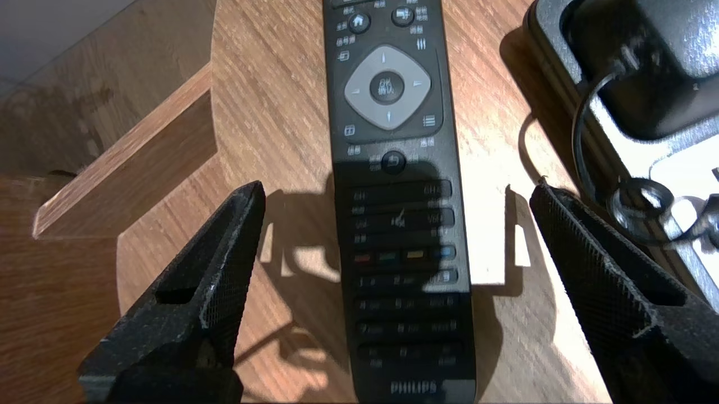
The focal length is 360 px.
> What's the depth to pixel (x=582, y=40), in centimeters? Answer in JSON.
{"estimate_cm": 12.3}
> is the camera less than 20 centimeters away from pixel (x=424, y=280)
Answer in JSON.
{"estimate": true}
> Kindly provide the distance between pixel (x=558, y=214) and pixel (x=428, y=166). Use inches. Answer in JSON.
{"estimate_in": 2.1}
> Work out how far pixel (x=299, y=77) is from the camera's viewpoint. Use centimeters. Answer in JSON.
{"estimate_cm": 17.0}
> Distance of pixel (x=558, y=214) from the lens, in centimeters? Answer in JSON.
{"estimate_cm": 9.9}
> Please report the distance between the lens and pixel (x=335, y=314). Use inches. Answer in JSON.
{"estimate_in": 6.2}
